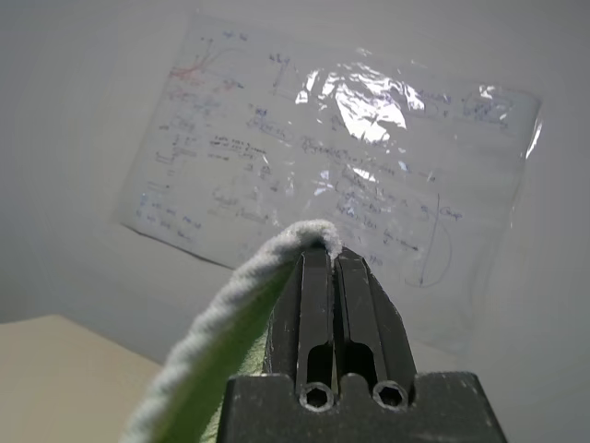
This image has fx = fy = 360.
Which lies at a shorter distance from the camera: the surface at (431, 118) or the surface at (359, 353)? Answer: surface at (359, 353)
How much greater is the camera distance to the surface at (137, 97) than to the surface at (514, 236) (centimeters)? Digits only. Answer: 23
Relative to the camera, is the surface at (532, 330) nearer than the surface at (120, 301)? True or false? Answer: True.
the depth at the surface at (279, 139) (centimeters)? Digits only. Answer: 131
